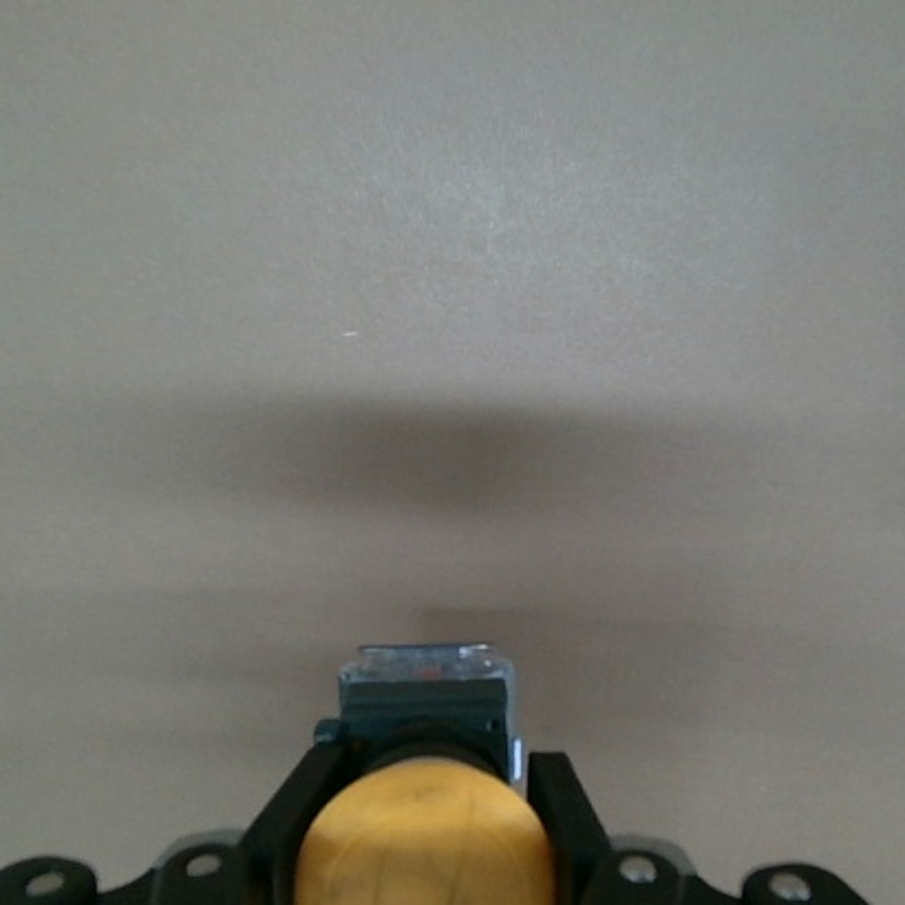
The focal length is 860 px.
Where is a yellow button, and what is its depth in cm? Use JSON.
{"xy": [422, 888], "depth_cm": 12.3}
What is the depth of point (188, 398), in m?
0.248
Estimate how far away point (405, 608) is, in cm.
25.9
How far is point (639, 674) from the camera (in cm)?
26.3
